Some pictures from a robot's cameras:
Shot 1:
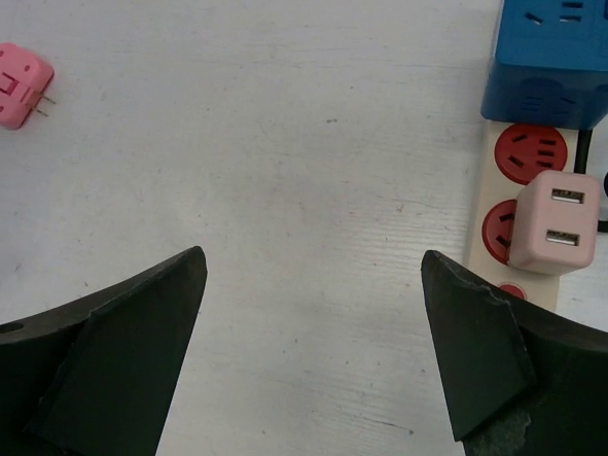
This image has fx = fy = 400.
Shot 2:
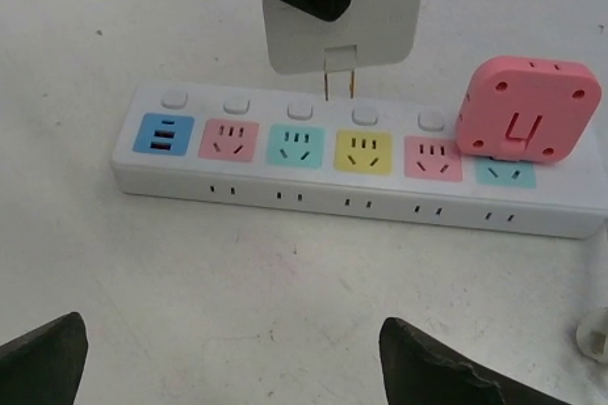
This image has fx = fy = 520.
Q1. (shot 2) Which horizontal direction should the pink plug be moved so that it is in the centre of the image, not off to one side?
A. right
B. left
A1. B

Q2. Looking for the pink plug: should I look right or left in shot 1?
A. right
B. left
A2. B

